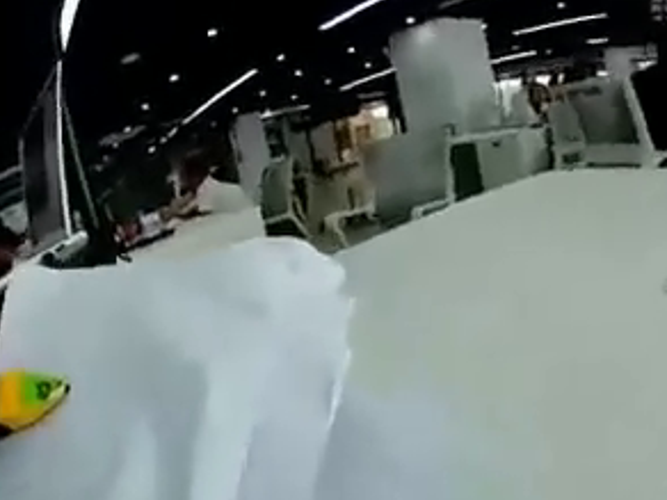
Question: Find the depth of point column 156, row 227. In feet, please. Return JSON.
Answer: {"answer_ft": 8.9}

Question: Find the depth of point column 659, row 391. In feet, please. Return JSON.
Answer: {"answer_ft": 0.6}

Question: Find the depth of point column 188, row 245. In feet, please. Return JSON.
Answer: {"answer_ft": 6.3}

Question: Find the depth of point column 263, row 448. In feet, please. Return JSON.
Answer: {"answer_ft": 0.6}

Question: Find the depth of point column 451, row 90. In feet, please. Return JSON.
Answer: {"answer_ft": 20.8}

Question: Find the depth of point column 556, row 154. In feet, please. Return JSON.
Answer: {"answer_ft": 10.8}

Question: Camera-to-point column 453, row 92 range? In feet, please. Return JSON.
Answer: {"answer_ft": 20.8}

Question: Estimate the distance that separates point column 453, row 92 and point column 659, row 391. In feet, please. Return JSON.
Answer: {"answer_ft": 22.1}

